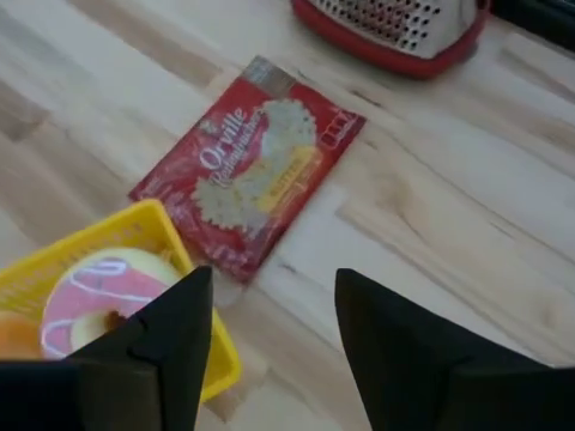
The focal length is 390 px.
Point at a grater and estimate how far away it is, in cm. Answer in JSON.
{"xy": [410, 35], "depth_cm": 28.8}
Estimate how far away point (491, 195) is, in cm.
28.6
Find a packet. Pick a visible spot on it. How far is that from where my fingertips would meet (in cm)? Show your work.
Where the fingertips would meet: at (276, 282), depth ≈ 10.9 cm
Packet: at (234, 181), depth ≈ 28.3 cm
Forward = object depth - fingertip depth = 28.3 - 10.9 = 17.4 cm
Right of the fingertips ≈ -1.4 cm
Down from the fingertips ≈ -4.4 cm
Straight-line distance = √(forward² + right² + down²) = √(17.4² + (-1.4)² + (-4.4)²) = 18.0 cm
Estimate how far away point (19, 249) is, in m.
0.282
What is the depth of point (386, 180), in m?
0.293
